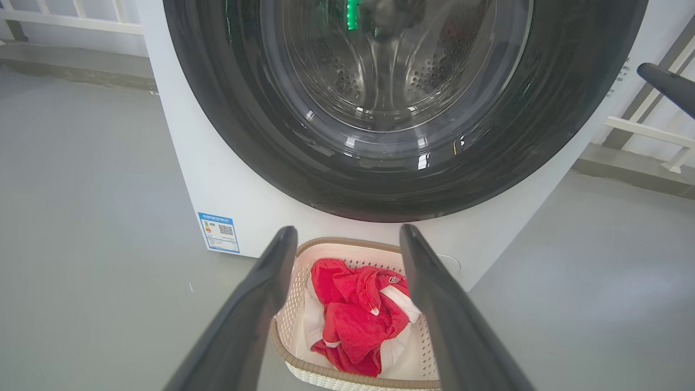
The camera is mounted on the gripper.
- camera depth of the spot at [474, 183] (centimeters): 37
- dist the spot at [255, 235] to the spot at [474, 183] (centimeters): 42
- estimated depth of the spot at [255, 235] (centimeters): 55
- distance the spot at [270, 181] to the spot at [280, 115] (centimeters): 10
- nearest to cam (the spot at [588, 25]|the spot at [270, 181]): spot at [588, 25]
- the spot at [606, 74] depth (centimeters): 26
